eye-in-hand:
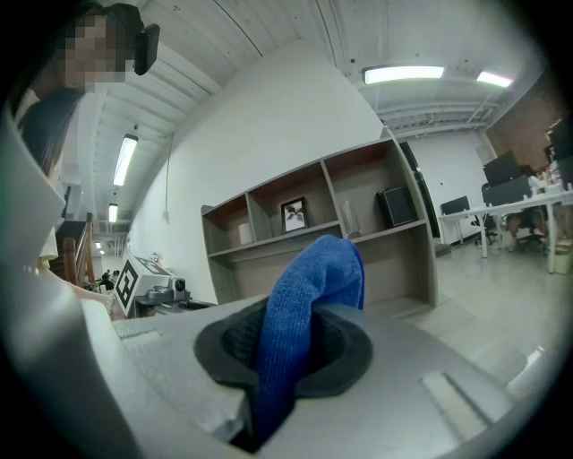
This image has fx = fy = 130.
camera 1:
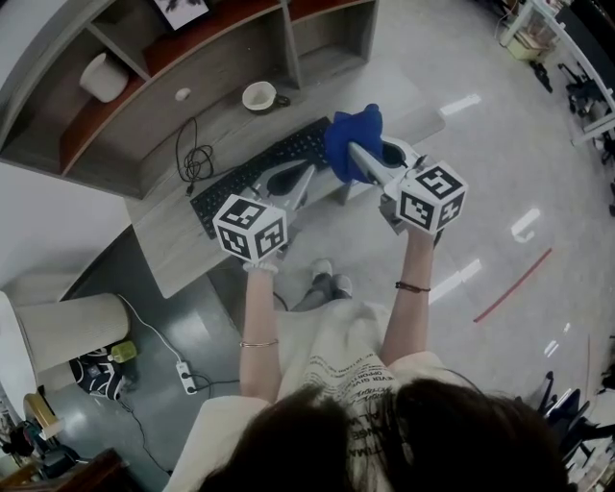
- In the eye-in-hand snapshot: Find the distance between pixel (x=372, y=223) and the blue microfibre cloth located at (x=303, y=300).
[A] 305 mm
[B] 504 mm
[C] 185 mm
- B
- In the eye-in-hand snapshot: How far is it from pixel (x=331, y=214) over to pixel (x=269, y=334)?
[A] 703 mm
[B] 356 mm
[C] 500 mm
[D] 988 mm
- C
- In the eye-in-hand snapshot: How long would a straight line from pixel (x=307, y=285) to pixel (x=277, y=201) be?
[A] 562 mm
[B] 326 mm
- A
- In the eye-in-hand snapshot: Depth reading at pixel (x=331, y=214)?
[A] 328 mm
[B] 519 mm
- B
